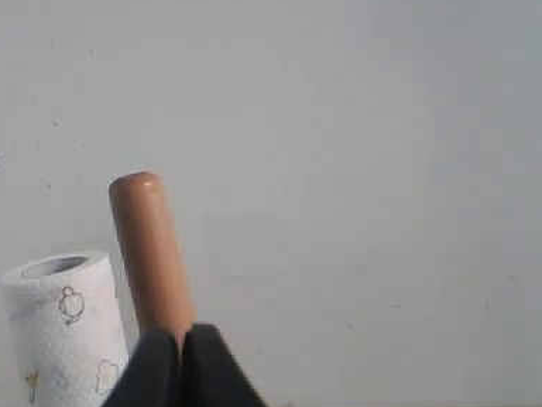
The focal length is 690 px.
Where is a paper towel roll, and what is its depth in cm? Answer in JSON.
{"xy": [59, 297], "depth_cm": 50.6}
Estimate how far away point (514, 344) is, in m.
0.66
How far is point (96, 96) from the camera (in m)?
0.74
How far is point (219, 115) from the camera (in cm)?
70.3
